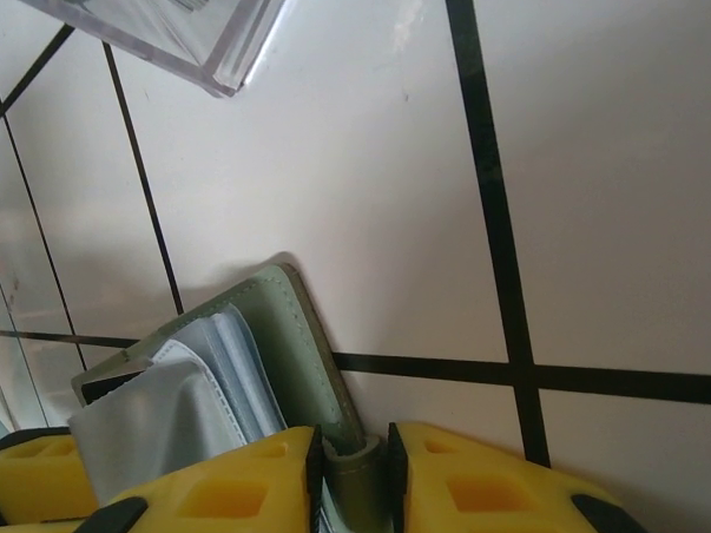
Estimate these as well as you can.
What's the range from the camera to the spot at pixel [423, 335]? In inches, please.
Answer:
Approximately 3 in.
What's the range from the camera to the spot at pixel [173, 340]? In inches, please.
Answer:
Approximately 4 in.
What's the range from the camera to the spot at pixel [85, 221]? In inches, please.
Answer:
Approximately 6 in.
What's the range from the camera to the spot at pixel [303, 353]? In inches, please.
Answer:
Approximately 4 in.
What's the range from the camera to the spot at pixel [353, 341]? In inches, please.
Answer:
Approximately 4 in.
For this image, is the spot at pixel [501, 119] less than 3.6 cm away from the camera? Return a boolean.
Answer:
False
